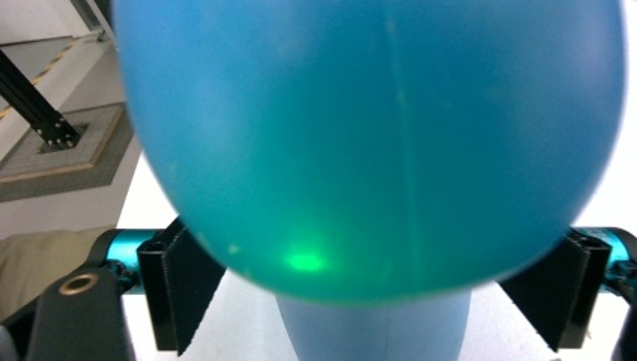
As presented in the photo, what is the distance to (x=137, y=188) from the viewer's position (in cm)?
24.7

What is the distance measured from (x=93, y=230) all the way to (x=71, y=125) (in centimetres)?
152.8

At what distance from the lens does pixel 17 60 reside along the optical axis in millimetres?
2556

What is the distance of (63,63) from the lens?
7.711 feet

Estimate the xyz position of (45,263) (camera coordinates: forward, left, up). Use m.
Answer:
(0.342, 0.288, -0.089)

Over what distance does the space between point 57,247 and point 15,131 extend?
1926 millimetres

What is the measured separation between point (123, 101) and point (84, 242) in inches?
67.02

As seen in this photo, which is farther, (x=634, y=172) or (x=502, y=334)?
(x=634, y=172)

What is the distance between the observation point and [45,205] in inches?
51.21

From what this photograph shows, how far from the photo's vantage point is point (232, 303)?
17.4cm

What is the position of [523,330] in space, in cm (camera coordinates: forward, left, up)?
(14.7, -9.3, -6.8)

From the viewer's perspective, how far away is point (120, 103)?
1780 millimetres

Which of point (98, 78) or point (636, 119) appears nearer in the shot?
point (636, 119)

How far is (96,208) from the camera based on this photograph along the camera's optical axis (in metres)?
1.247

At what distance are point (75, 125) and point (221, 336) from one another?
192.4 cm

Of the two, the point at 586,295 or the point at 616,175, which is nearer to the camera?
the point at 586,295

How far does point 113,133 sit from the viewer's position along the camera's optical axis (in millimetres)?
1599

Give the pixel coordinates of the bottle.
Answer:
(368, 136)
